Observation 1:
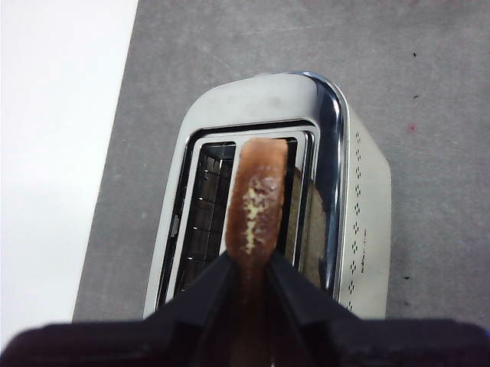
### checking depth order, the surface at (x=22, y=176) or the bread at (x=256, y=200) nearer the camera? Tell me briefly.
The bread at (x=256, y=200), by the look of it.

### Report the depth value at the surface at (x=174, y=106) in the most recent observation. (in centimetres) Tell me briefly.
Close to 59.3 centimetres.

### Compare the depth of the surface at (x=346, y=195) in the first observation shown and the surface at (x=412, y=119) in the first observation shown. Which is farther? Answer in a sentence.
The surface at (x=412, y=119) in the first observation shown sits farther back.

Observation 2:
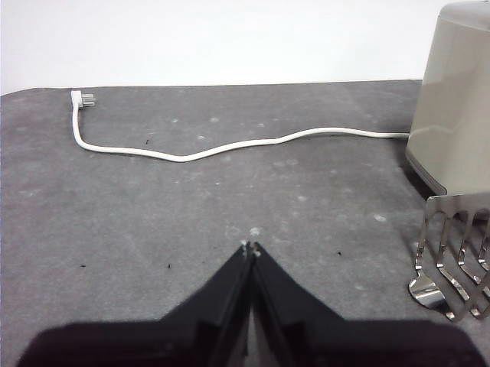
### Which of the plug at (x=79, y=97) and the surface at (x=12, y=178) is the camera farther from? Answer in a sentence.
I think the plug at (x=79, y=97).

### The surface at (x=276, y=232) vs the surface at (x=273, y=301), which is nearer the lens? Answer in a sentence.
That would be the surface at (x=273, y=301).

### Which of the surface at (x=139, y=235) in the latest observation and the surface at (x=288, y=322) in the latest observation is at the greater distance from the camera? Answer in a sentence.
The surface at (x=139, y=235) in the latest observation is farther.

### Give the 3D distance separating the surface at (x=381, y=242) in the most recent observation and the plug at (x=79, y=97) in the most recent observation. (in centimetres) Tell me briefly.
Roughly 54.1 centimetres in a straight line.

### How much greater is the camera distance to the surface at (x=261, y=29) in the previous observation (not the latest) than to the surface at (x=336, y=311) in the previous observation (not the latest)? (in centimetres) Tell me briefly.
45.0 centimetres behind.

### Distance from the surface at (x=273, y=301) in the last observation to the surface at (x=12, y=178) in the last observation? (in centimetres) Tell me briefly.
Looks like 43.7 centimetres.

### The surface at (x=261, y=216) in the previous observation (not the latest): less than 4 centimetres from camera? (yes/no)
No

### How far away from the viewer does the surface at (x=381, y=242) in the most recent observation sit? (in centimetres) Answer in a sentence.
Its depth is about 31.1 centimetres.

